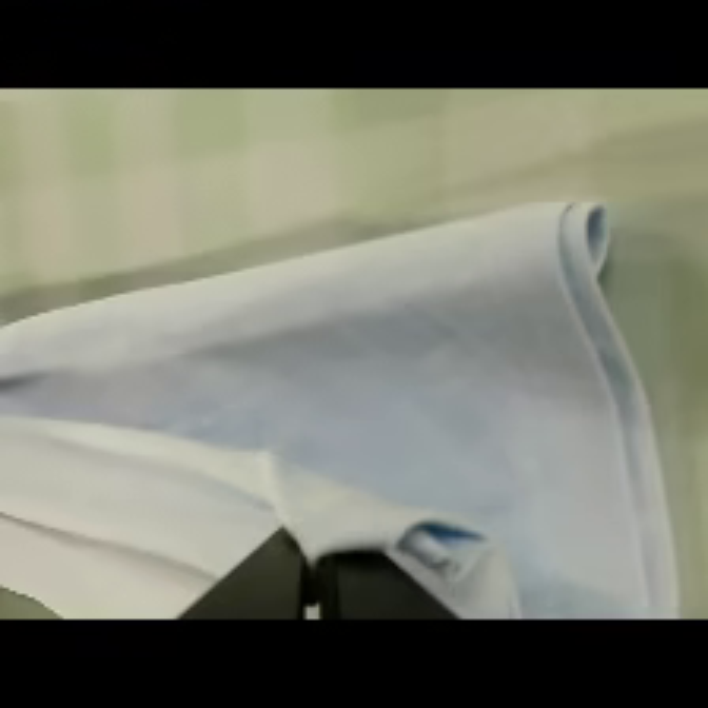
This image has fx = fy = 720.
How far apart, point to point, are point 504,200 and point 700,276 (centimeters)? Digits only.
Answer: 5.1
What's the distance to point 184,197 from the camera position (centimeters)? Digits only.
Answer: 27.4
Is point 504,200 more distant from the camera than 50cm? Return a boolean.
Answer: false
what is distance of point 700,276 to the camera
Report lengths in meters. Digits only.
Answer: 0.159
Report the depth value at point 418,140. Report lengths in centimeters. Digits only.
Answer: 19.9
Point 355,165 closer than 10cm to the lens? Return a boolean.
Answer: false
